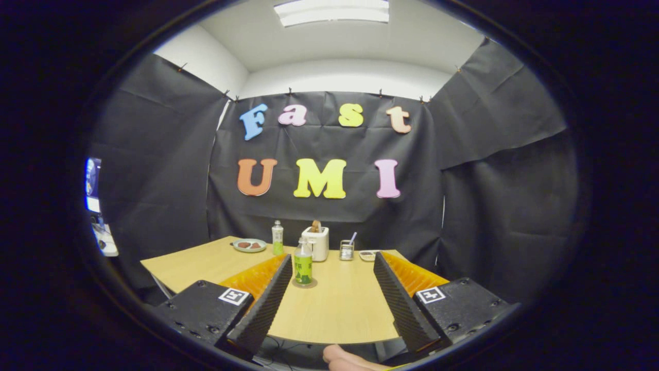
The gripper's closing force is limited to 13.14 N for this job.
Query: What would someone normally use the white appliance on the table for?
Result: Toasting bread
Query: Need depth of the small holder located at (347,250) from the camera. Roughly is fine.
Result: 81 cm
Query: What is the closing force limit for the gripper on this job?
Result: The gripper's closing force is limited to 13.14 N.
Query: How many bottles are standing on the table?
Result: Two
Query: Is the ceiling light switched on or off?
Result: The ceiling light is switched on.
